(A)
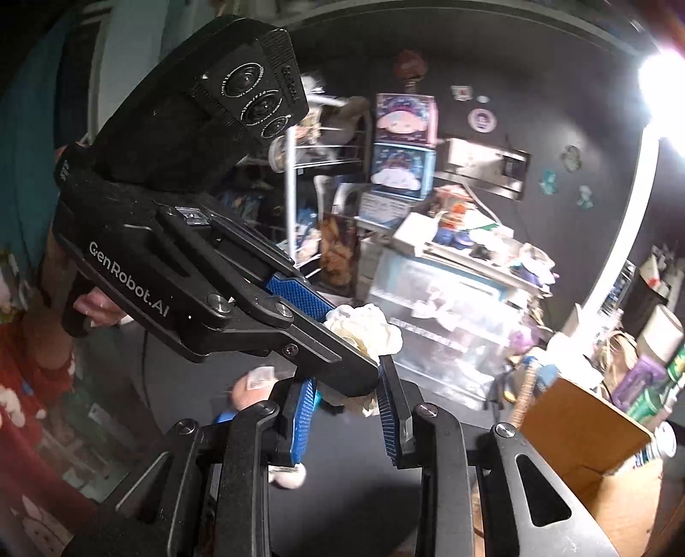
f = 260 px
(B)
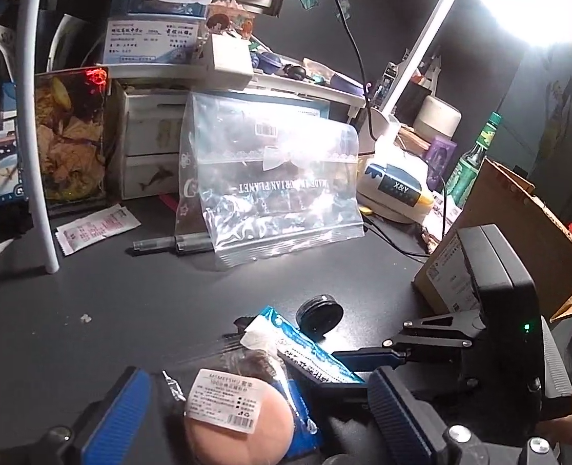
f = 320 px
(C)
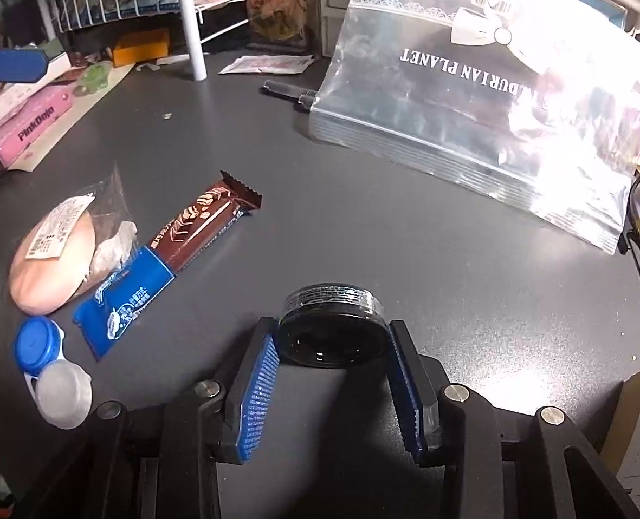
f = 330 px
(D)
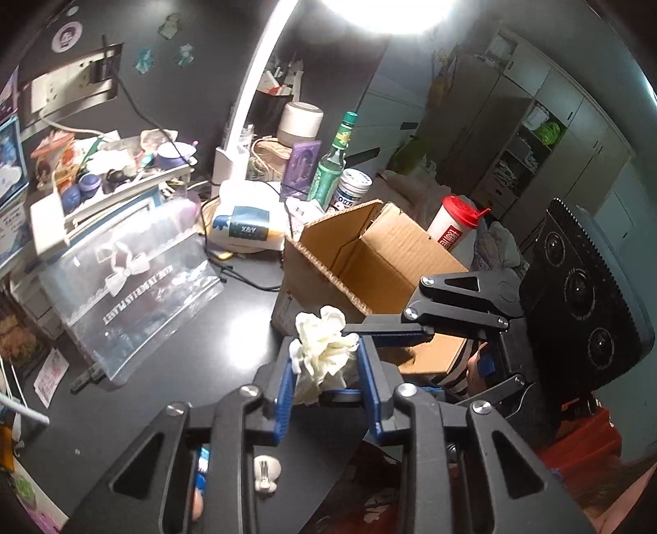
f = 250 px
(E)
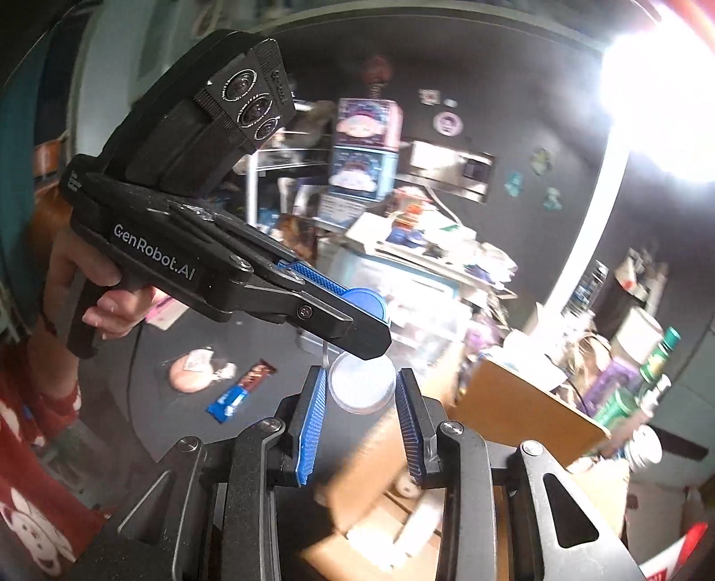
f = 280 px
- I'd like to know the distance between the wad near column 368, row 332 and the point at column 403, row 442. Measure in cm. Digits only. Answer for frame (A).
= 6.2
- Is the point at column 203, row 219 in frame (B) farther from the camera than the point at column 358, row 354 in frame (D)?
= yes
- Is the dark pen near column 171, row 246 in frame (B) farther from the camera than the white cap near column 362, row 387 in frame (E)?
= yes
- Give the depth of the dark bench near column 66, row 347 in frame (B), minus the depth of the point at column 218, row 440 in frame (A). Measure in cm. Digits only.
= 11.2
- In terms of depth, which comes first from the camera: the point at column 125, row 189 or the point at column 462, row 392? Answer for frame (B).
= point at column 462, row 392
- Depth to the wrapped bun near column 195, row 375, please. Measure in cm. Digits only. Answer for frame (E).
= 32.3
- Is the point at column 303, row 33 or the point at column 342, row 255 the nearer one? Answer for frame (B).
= point at column 342, row 255
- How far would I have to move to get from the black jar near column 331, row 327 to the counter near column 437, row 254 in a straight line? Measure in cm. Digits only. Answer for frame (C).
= 7.7
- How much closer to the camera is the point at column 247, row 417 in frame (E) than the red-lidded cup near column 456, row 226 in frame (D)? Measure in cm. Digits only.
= 12.9
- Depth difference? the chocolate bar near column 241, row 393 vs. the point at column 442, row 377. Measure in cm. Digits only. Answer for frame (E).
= 13.9
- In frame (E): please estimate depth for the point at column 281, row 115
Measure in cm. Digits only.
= 12.5
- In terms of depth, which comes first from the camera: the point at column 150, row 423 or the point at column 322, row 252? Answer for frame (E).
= point at column 150, row 423
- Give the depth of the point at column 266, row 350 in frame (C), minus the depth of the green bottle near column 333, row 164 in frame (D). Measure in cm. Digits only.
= -34.4
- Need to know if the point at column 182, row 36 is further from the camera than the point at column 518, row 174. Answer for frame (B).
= no
